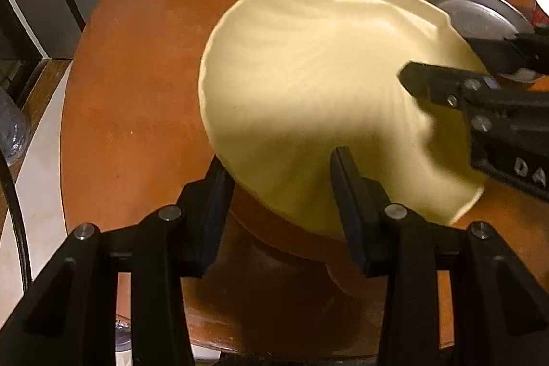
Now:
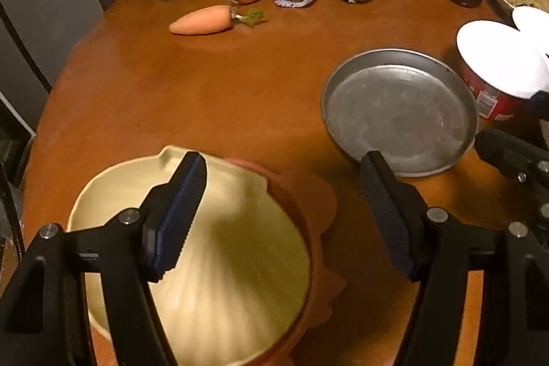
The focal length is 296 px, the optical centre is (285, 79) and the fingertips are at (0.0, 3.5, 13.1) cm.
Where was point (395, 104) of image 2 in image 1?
[480, 32]
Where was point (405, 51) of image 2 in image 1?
out of view
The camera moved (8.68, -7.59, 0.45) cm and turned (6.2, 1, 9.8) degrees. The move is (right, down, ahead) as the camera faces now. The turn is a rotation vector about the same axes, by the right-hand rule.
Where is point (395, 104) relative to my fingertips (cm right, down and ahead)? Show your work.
In image 1: (480, 32)
Lens distortion: too large to triangulate
Depth: about 25.6 cm
Right of the camera: about 10.0 cm
Down from the camera: about 2.2 cm
From the fingertips = (right, down, depth) - fingertips = (10.0, 2.2, 25.6) - (0.0, 3.5, 13.1) = (10.0, -1.3, 12.5) cm
Between the fingers? no
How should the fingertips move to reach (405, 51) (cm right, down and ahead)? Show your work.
In image 1: out of view, so can't triangulate
Depth: about 27.6 cm
Right of the camera: about 11.8 cm
Down from the camera: about -2.8 cm
From the fingertips = (right, down, depth) - fingertips = (11.8, -2.8, 27.6) - (0.0, 3.5, 13.1) = (11.8, -6.3, 14.5) cm
Between the fingers? no
